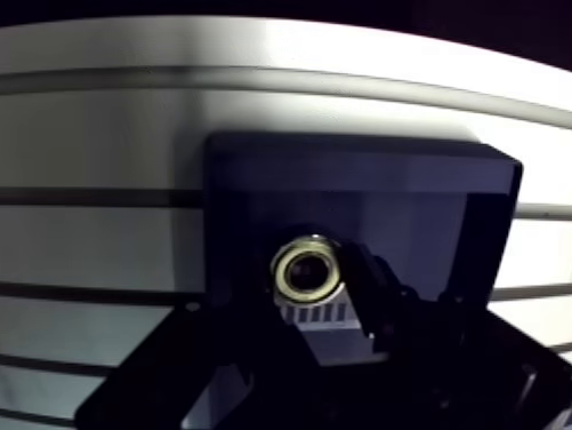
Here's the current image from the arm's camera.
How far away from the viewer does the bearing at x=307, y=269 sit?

Somewhere near 182 millimeters.

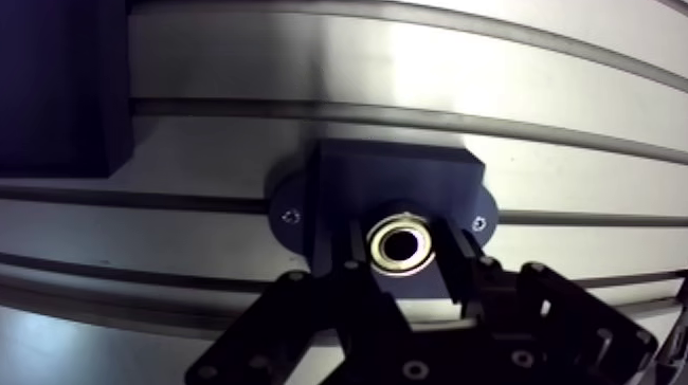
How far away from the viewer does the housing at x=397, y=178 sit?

Somewhere near 175 millimeters.

